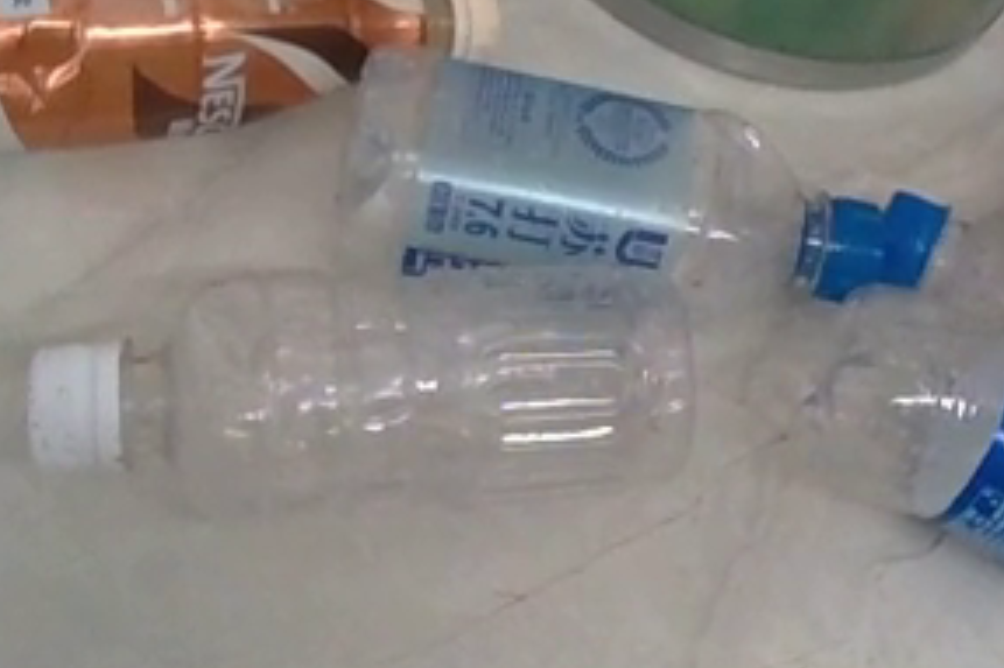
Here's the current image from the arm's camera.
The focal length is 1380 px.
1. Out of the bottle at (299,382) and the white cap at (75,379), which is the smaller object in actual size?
the white cap
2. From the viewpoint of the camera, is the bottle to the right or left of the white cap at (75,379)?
right
